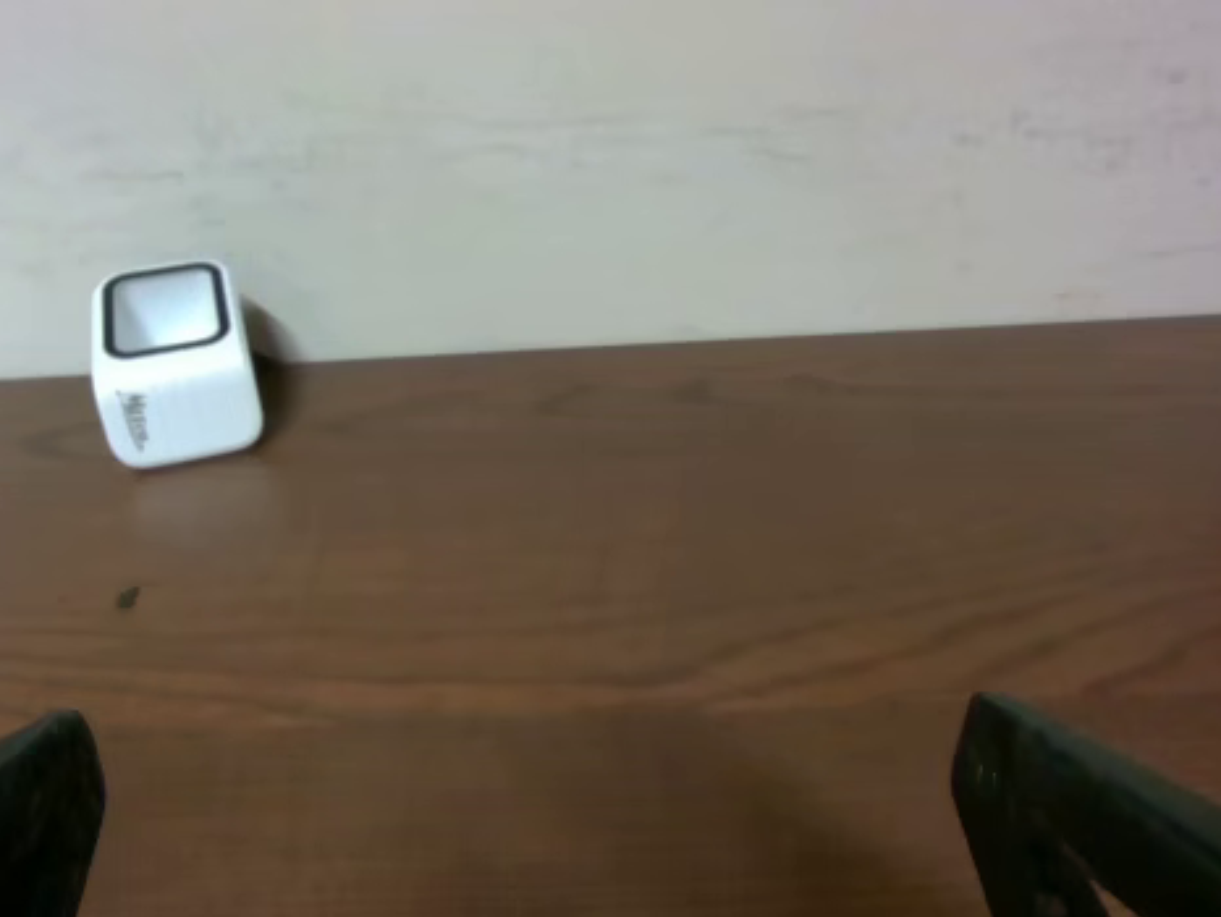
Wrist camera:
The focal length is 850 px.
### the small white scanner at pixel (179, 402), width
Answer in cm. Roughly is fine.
8 centimetres

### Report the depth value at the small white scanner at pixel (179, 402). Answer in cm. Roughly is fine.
48 centimetres

